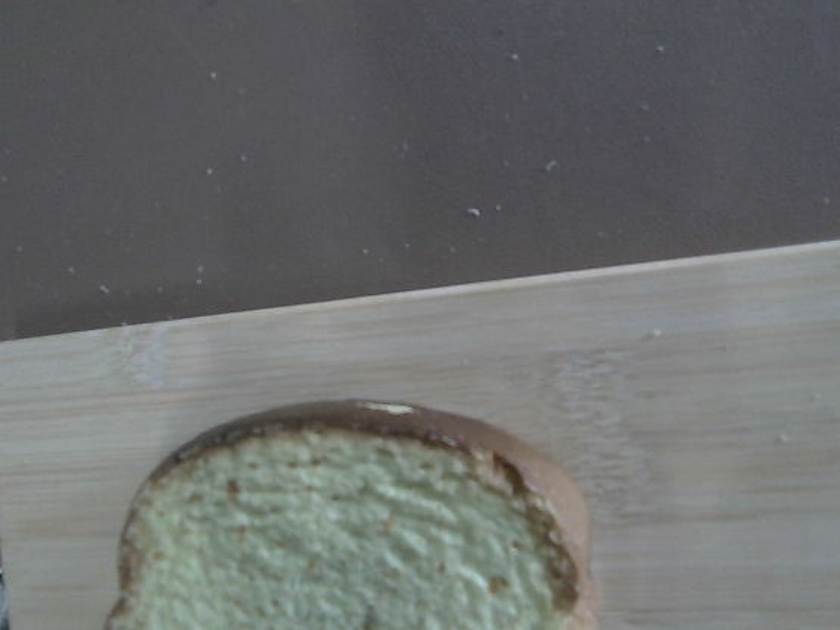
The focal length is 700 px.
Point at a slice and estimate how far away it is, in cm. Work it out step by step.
Location: (317, 541)
Edge pixels: (121, 546), (586, 546)
Span in the image = 586 - 121 = 465 px
Physical span ≈ 9.7 cm
Distance from the camera = focal length · physical span / span in the image = 700 · 9.7 / 465 = 14.6 cm
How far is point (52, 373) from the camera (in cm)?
18.5
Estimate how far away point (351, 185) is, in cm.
18.1
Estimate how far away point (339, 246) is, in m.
0.182
